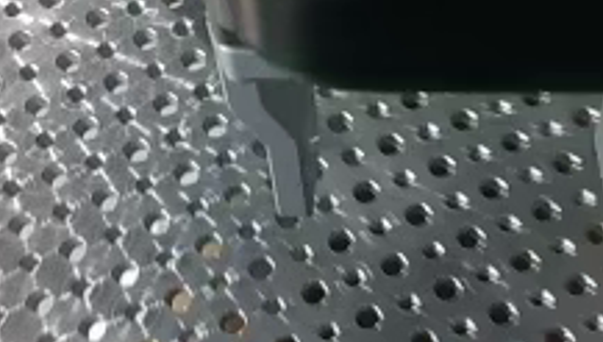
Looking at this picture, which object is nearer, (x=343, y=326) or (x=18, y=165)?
(x=343, y=326)

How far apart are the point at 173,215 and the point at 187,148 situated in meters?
0.025

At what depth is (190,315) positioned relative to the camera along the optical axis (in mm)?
288

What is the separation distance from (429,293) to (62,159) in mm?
137

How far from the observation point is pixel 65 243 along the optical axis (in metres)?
0.300

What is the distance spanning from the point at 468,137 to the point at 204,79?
9.9 centimetres

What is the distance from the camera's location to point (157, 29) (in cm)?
32.6

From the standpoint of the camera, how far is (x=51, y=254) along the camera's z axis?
0.981ft

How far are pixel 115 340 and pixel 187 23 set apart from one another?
12.0cm

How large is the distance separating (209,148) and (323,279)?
63 millimetres

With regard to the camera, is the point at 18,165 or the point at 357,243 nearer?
the point at 357,243

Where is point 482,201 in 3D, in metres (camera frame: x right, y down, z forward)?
(0.063, 0.011, 0.292)

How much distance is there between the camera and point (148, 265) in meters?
0.295

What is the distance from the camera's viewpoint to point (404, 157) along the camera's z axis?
0.300m

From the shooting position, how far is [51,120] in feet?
1.038

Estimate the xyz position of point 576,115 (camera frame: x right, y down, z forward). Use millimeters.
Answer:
(101, -20, 301)

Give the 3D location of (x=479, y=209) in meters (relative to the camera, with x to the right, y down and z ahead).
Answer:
(0.062, 0.014, 0.291)

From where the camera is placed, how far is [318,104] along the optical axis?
0.310 meters

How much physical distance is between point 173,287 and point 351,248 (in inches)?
2.40

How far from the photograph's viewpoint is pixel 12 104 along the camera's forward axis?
12.58 inches
